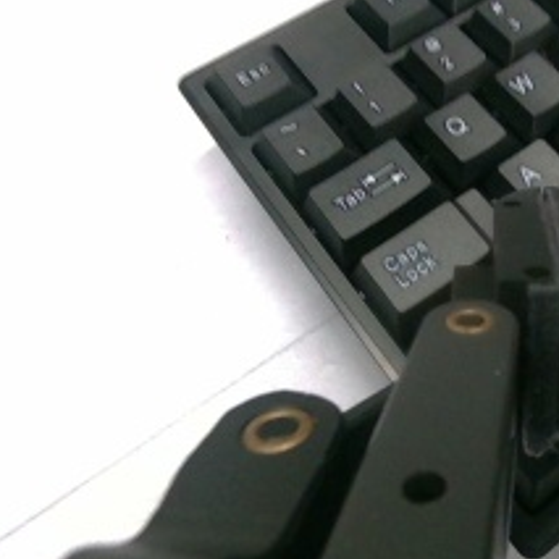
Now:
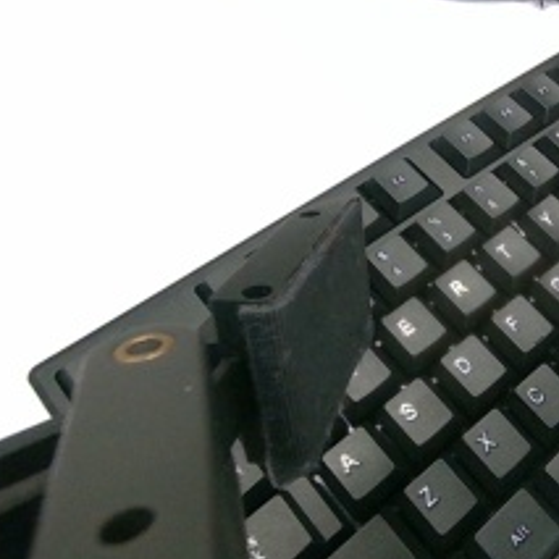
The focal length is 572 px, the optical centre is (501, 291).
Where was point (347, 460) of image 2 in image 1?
[527, 173]
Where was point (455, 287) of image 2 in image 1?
out of view
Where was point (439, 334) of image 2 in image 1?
out of view
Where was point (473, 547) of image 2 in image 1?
out of view
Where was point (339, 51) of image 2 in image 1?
out of view
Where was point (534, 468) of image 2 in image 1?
out of view
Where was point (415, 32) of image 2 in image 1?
out of view
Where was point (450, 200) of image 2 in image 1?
out of view
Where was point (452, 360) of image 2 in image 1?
out of view
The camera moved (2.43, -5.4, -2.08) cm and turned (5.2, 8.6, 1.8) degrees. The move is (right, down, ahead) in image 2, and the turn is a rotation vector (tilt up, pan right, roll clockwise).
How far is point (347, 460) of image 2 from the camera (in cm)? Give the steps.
Match in image 1: (527, 173)
Lens distortion: small
Corrected for the turn = (527, 173) rotated by (-5.2, -8.6, -1.8) degrees = (438, 227)
Disparity in y = 227 − 460 = -233 px
Pixels from centre = 227 − 291 = -64 px
Depth = (focal length × move down − pixels from centre × move ahead) ÷ disparity = (572 × (-5.4) − (-64) × (-2.08)) ÷ (-233) = (-3088.8 − 133.12) ÷ (-233) = -3221.92 ÷ (-233) = 13.8 cm
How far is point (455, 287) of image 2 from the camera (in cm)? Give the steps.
Match in image 1: out of view, so can't triangulate
Depth by eye ≈ 16.3 cm
